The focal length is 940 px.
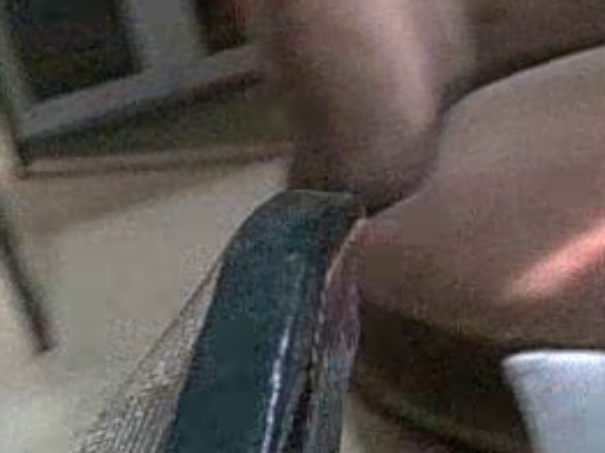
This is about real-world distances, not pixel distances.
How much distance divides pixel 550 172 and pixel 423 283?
16.3cm

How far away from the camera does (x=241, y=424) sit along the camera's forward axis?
0.212 ft

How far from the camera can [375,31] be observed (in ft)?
2.839

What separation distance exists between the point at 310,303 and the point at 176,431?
0.015m

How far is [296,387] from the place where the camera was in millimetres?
67

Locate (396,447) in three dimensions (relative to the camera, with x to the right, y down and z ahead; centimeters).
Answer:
(9.9, 22.7, 99.6)

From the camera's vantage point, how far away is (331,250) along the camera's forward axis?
0.270ft

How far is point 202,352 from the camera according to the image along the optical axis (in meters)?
0.071

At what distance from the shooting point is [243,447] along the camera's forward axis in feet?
0.207

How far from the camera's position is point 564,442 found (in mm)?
703

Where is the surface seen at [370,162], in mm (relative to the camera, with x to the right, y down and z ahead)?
(65, -59, 876)

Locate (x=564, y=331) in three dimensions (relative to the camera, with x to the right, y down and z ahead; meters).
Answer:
(0.213, 0.086, 0.754)

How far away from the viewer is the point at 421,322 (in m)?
0.824

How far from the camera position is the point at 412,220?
2.902ft
